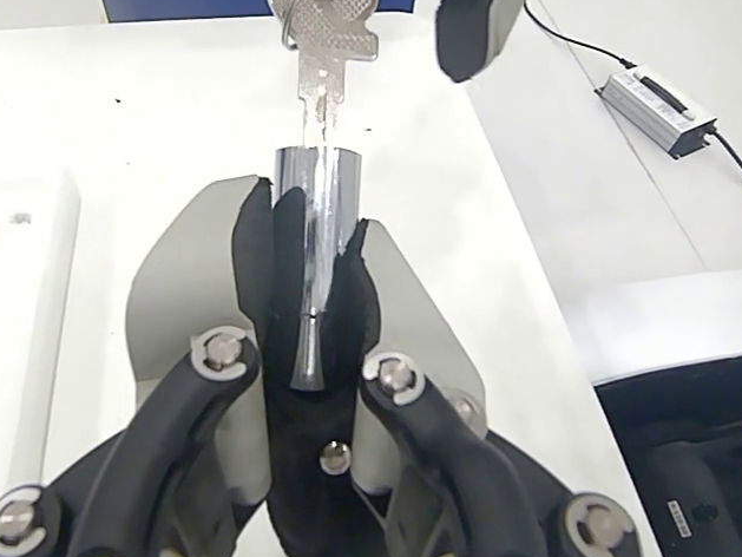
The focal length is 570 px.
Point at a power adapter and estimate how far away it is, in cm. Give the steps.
Position in the image: (655, 106)
Opposite edges: (610, 75), (705, 145)
Apparent span = sqrt((705 - 610)^2 + (145 - 75)^2) = 118 px
Real span ≈ 29.0 cm
Distance = focal length * real span / apparent span = 570 * 29.0 / 118 = 140.1 cm
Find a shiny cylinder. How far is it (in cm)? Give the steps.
Position in the image: (324, 176)
Opposite edges: (306, 389), (319, 147)
Apparent span = sqrt((319 - 306)^2 + (389 - 147)^2) = 242 px
Real span ≈ 5.0 cm
Distance = focal length * real span / apparent span = 570 * 5.0 / 242 = 11.8 cm
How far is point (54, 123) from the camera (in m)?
0.55
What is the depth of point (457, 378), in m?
0.09
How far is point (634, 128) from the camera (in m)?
1.44
